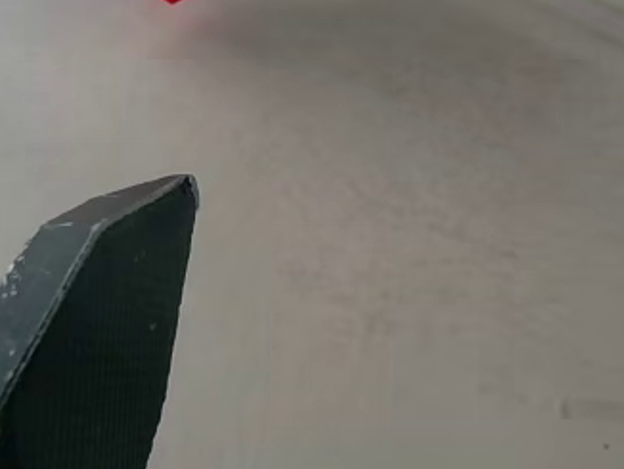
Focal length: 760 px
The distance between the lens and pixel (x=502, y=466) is 18.9 cm.
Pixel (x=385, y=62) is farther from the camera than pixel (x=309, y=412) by 8.9 cm.
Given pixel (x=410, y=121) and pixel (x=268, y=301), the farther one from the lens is pixel (x=410, y=121).
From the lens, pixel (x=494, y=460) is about 19.0 cm away.
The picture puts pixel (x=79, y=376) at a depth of 7.2 cm.
